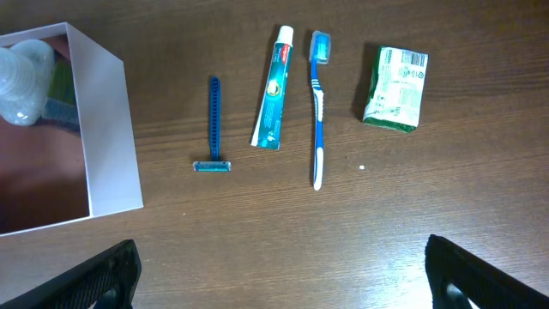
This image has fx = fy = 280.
For a two-finger grasp, how wide is the green packet seen at (x=391, y=112)?
about 0.055 meters

Checking: how far is the blue-and-white toothbrush seen at (x=321, y=42) from the toothpaste tube seen at (x=266, y=137)?
about 0.131 meters

Camera-to-blue-and-white toothbrush range?
about 0.332 meters

What does the green packet seen at (x=391, y=112) measure lengthwise?
about 0.088 meters

Need depth of the blue razor seen at (x=216, y=166) from the camera.
about 0.326 meters

